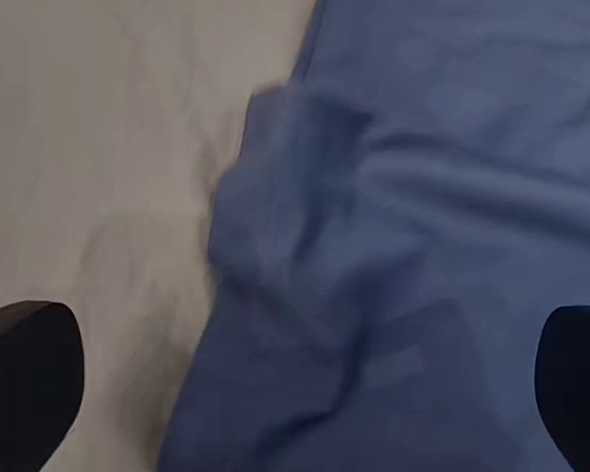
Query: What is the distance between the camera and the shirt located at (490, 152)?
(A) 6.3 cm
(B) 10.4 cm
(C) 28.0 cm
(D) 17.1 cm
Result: D
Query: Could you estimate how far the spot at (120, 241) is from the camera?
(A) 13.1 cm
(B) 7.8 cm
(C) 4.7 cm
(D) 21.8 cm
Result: A
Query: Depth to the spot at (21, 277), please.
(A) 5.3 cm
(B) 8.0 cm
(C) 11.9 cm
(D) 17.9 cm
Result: C
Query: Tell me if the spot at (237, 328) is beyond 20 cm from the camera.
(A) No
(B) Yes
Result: A
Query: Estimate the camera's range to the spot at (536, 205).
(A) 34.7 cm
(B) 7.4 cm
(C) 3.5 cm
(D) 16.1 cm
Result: D
